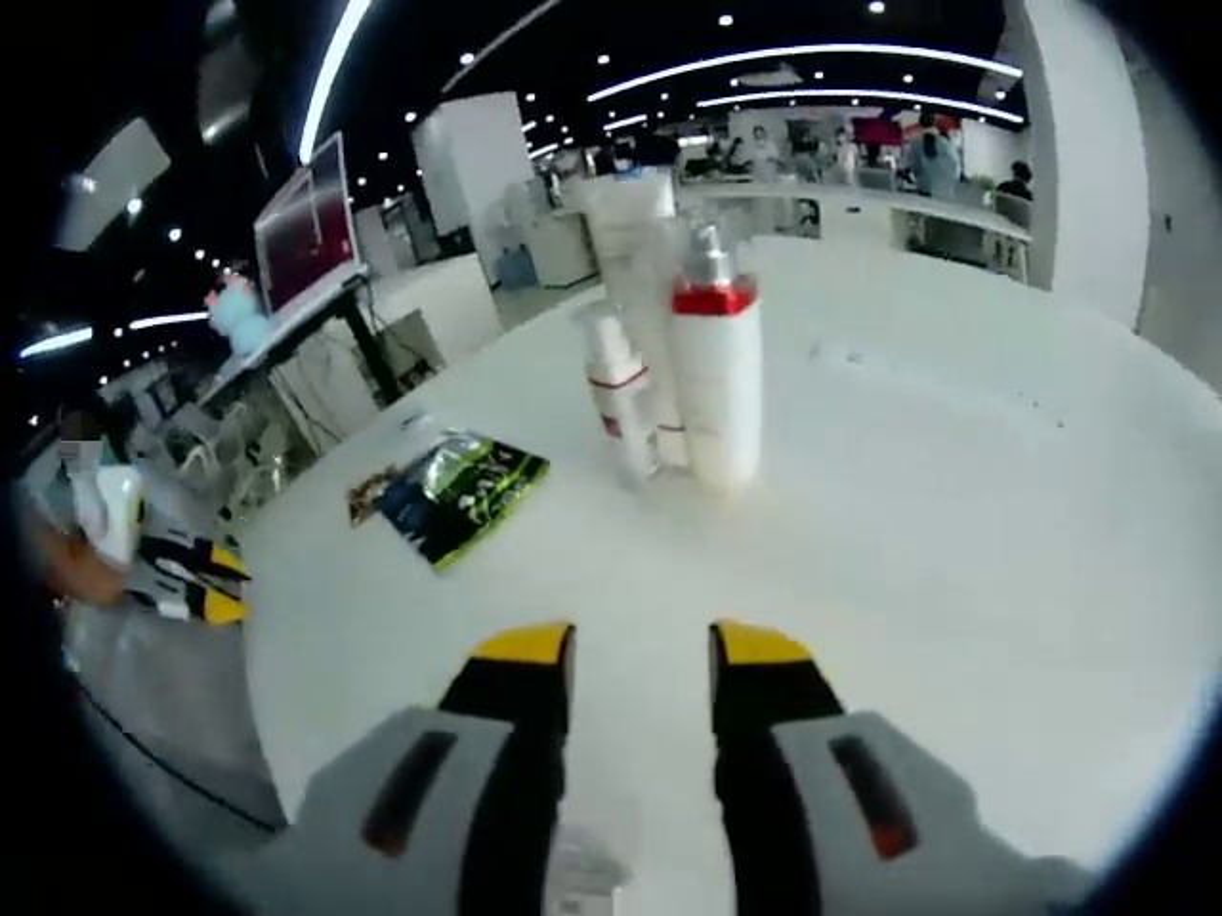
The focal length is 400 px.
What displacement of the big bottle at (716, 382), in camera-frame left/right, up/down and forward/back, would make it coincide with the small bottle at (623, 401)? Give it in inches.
left by 1.9 inches, down by 0.3 inches, forward by 1.1 inches
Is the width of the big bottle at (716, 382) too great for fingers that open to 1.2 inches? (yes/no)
yes
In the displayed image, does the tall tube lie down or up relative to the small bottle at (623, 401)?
up
